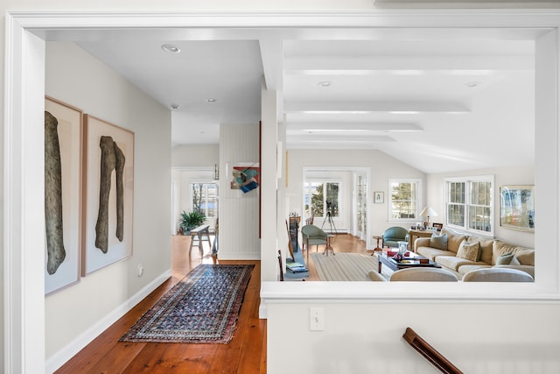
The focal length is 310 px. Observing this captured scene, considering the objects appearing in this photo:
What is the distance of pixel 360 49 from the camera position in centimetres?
276

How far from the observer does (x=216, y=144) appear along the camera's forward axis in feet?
27.1

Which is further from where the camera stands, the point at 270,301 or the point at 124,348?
the point at 124,348

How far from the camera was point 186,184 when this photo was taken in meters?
9.84

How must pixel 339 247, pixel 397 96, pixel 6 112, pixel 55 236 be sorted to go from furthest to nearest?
pixel 339 247 > pixel 397 96 > pixel 55 236 > pixel 6 112

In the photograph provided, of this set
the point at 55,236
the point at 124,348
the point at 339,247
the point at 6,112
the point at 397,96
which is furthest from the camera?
the point at 339,247

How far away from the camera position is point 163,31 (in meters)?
1.39

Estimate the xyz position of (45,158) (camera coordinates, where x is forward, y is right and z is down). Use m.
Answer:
(2.07, -1.54, -0.18)

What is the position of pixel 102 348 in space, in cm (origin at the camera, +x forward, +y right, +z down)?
(258, -145, 132)

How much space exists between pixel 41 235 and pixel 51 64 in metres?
1.43

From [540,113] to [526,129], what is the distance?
3.13 metres

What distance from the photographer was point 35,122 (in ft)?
4.59

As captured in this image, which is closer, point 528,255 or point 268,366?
point 268,366

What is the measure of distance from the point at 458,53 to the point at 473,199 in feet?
15.6

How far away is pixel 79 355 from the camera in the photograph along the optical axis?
2.49m

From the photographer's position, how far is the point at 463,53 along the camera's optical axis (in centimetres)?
279

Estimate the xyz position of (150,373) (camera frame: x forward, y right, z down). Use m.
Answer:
(2.23, -0.92, 1.32)

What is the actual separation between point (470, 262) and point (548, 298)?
437 centimetres

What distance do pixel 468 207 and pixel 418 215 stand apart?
2.03m

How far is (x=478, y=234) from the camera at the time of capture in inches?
247

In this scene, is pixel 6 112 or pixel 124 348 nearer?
pixel 6 112

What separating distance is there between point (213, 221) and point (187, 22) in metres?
8.86

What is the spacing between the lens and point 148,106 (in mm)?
3865
